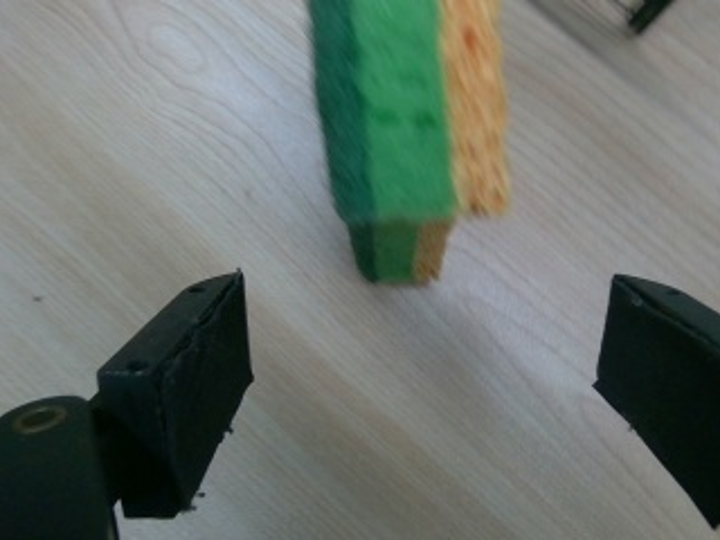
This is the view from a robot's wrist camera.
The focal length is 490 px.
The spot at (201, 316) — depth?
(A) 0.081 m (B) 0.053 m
A
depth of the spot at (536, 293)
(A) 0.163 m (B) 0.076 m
A
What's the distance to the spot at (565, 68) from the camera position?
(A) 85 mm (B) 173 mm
B
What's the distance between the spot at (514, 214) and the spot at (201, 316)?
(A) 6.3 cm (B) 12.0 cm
B
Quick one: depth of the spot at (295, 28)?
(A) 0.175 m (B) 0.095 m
A
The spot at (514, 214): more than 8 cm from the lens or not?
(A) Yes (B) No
A
